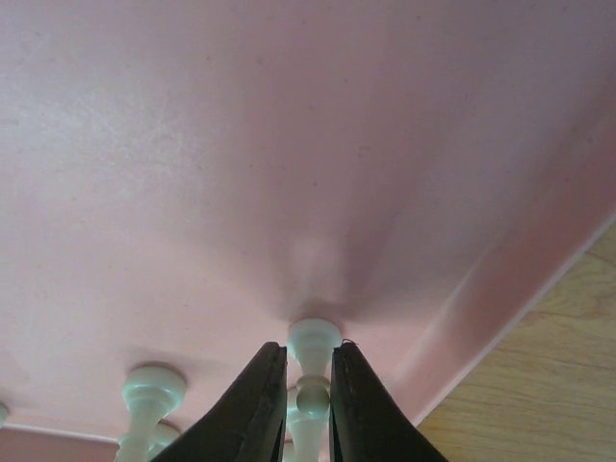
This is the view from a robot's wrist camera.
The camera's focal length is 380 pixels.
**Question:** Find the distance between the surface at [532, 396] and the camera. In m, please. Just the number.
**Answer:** 0.134

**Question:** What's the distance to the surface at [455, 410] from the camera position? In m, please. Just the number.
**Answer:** 0.140

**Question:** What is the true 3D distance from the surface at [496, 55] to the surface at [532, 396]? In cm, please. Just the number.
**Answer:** 12.3

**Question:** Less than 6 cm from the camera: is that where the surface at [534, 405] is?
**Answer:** no

